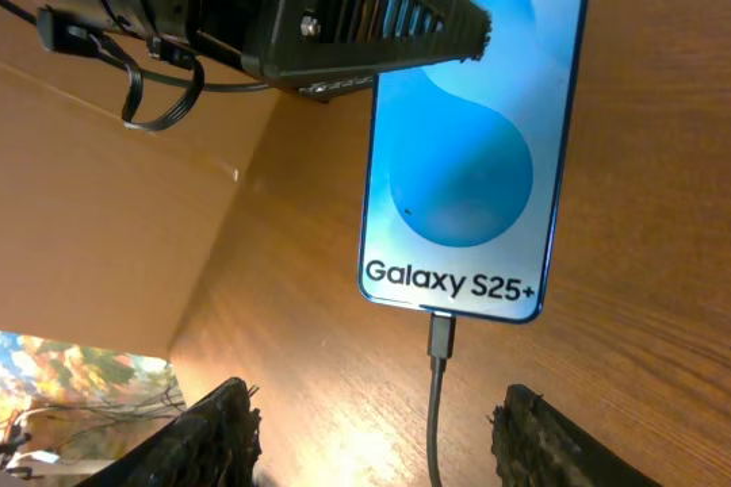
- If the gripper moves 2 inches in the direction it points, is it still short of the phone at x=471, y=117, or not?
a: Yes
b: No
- a
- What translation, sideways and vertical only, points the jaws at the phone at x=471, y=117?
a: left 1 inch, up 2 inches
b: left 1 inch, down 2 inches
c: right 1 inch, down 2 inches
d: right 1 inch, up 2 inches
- d
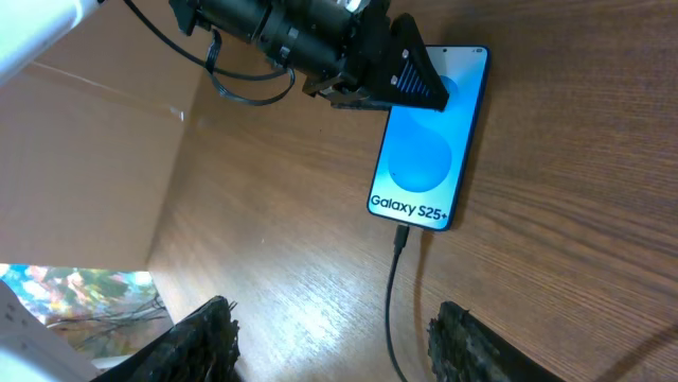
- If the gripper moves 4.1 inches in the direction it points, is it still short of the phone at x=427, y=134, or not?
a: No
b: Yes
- b
